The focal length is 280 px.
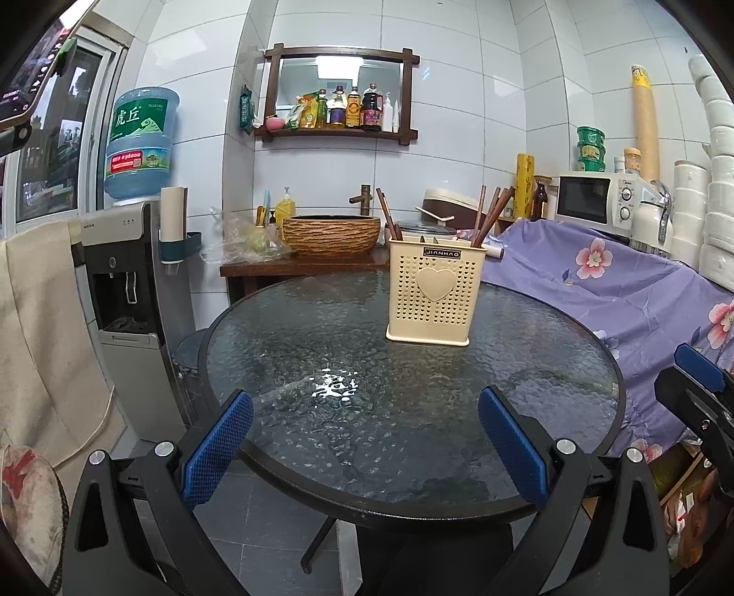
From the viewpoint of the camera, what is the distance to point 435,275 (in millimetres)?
390

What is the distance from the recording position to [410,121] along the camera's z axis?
1.146m

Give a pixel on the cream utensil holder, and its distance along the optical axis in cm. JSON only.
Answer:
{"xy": [433, 298], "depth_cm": 40.4}

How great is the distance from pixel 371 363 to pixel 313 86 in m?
1.389

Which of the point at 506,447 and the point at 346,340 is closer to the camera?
the point at 506,447

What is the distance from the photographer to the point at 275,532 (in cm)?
64.5

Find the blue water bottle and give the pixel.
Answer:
(140, 142)

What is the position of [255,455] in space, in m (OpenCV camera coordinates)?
(-0.100, 0.132, 0.214)

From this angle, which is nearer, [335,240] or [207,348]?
[207,348]

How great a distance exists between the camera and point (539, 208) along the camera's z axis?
107.2 cm

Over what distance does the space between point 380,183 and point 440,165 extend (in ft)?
1.092

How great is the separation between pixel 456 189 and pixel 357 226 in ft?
2.356

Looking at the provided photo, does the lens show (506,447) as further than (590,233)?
No

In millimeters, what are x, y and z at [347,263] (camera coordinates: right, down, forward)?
(-66, -150, 935)

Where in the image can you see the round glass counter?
(275, 330)

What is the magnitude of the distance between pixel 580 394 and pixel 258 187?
142.2 centimetres

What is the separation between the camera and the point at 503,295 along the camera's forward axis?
0.691 m

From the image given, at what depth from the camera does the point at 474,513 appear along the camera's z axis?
16.1cm

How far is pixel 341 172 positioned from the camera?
4.069 feet

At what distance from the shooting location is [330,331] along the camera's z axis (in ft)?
1.530

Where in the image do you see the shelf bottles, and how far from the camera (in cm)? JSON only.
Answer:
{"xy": [351, 108], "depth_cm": 105.2}
